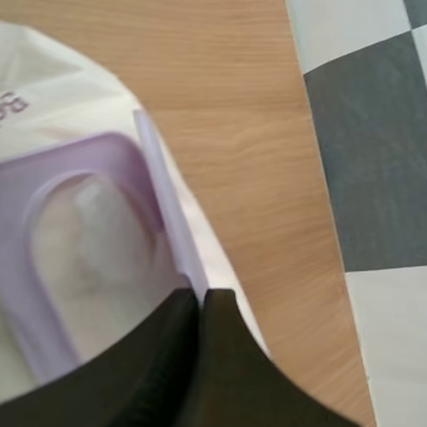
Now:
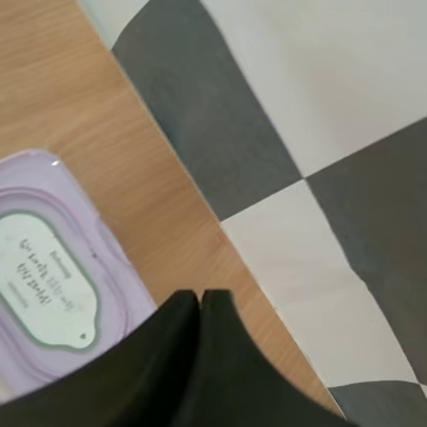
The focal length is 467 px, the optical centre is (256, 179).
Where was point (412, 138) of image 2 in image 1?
out of view
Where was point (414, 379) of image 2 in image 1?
out of view
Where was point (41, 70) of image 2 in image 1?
[248, 71]
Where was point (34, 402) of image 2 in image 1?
on the gripper
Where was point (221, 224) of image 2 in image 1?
[345, 275]
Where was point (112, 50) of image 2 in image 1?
[304, 76]
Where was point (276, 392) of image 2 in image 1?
on the gripper
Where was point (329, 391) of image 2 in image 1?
out of view
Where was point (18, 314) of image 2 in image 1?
hidden
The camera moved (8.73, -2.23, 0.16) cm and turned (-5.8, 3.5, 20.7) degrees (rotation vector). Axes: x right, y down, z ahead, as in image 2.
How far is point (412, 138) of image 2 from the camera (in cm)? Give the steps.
In image 1: out of view, so can't triangulate
Estimated depth ≈ 22.1 cm
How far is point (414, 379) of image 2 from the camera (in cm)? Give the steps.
In image 1: out of view, so can't triangulate
Estimated depth ≈ 30.6 cm
